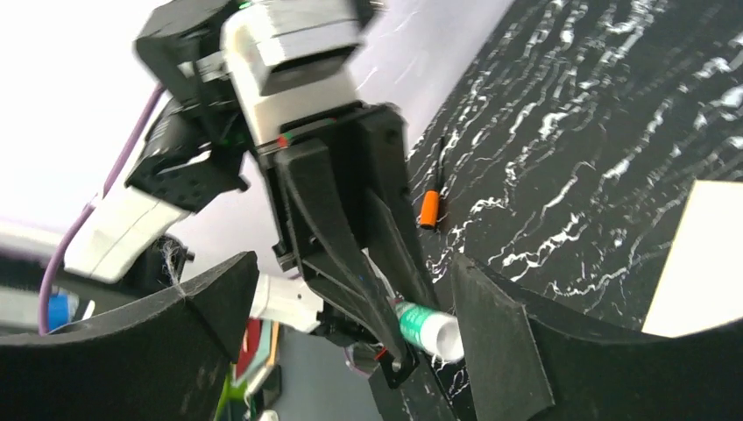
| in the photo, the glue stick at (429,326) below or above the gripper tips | below |
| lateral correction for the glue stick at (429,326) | right |
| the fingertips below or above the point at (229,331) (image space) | above |
